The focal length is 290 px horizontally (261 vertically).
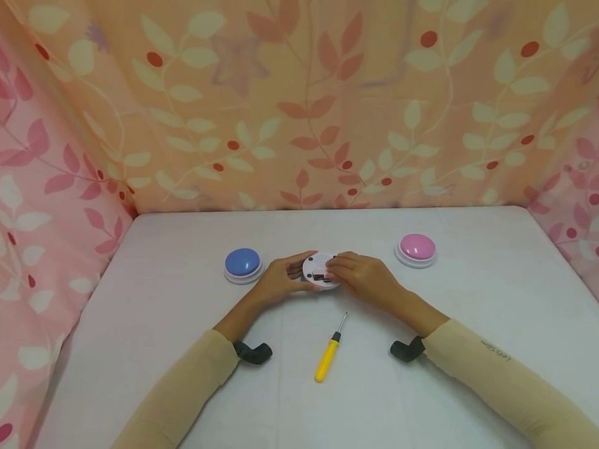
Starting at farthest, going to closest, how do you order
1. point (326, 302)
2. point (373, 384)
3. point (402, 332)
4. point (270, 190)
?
point (270, 190), point (326, 302), point (402, 332), point (373, 384)

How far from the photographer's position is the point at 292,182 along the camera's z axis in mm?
700

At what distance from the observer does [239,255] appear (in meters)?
0.62

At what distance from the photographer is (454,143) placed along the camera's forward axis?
0.61 metres

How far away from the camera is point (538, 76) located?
494 mm

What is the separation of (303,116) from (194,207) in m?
0.40

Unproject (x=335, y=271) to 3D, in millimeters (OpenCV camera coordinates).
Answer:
(65, 95, 527)

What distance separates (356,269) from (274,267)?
159mm

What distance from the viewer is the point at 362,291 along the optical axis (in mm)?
476

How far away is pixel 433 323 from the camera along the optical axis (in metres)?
0.46

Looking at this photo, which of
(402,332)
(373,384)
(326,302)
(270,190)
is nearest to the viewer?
(373,384)

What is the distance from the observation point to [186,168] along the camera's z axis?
662mm

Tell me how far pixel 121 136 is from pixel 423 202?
27.62 inches

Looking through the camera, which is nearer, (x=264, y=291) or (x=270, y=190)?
(x=264, y=291)

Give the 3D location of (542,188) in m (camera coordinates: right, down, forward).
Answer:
(0.582, -0.097, 0.690)

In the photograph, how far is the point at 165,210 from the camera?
0.77 m

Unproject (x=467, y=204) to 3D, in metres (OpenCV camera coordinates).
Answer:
(0.432, -0.058, 0.743)

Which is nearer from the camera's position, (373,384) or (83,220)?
(373,384)

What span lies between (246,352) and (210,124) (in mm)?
469

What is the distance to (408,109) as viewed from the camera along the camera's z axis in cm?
54.1

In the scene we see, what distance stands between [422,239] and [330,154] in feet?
0.97

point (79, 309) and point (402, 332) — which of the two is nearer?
point (402, 332)

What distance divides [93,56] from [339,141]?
442 mm
